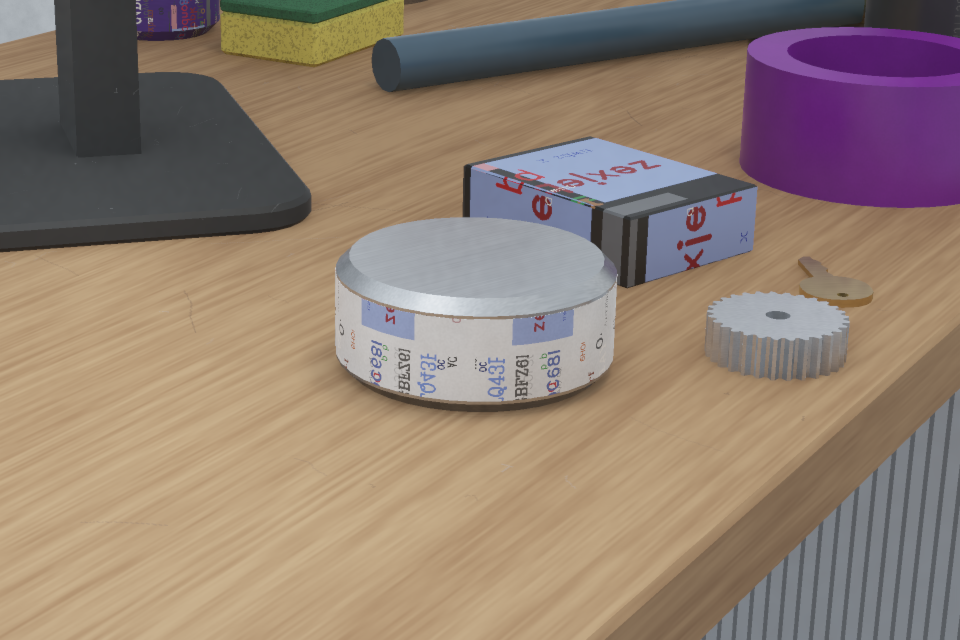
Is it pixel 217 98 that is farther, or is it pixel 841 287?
pixel 217 98

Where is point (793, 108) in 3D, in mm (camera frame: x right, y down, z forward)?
(123, -83, 794)

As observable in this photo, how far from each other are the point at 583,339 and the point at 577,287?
0.61 inches

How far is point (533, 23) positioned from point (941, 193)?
0.851 feet

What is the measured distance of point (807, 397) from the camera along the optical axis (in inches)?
23.80

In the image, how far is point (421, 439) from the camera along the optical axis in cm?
56.9

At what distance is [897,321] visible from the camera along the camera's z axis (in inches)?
26.32

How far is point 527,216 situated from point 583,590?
10.08 inches

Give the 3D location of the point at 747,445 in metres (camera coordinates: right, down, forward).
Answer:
(0.075, 0.035, 0.570)

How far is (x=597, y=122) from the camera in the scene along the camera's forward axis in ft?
2.959

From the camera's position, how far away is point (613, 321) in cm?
60.9

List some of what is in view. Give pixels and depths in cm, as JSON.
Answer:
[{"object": "key", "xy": [832, 286], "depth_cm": 69.1}]

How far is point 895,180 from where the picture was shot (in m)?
0.786

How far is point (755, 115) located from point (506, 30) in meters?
0.188

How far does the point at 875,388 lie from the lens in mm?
614

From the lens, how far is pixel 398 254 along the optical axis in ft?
2.005

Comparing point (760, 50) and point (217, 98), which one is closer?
point (760, 50)

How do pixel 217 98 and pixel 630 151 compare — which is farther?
pixel 217 98
